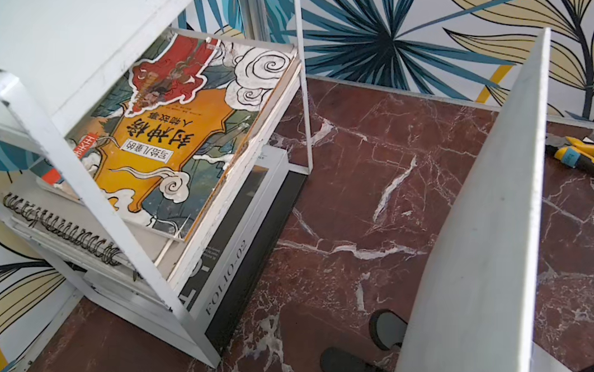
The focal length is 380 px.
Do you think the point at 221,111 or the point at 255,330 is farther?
the point at 255,330

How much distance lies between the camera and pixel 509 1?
1.948 feet

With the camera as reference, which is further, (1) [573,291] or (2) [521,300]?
(1) [573,291]

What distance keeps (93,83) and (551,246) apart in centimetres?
52.4

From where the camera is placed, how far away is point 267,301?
0.47 m

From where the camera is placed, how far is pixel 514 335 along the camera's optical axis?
0.336ft

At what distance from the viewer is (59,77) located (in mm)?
180

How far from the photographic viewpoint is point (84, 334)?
17.84 inches

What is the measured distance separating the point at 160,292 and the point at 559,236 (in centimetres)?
47.5

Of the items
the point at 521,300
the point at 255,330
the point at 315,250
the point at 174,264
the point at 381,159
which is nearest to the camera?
the point at 521,300

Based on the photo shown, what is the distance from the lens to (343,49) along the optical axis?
759 millimetres

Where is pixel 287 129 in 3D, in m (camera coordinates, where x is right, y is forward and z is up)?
(-0.022, 0.657, 0.091)

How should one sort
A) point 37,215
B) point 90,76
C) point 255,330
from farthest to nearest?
point 255,330, point 37,215, point 90,76

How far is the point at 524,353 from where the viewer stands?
9.6 centimetres

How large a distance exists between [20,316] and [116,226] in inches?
14.66

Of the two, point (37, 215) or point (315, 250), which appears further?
point (315, 250)

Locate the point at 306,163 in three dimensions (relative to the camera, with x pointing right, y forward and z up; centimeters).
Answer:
(1.0, 60.7, 3.3)

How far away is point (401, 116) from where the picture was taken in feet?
2.14

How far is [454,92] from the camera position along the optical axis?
2.399 ft

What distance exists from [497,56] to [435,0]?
130 millimetres

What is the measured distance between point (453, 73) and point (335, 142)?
249 millimetres

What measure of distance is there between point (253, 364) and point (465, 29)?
568 millimetres

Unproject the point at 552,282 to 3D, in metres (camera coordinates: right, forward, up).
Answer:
(0.283, 0.468, -0.103)
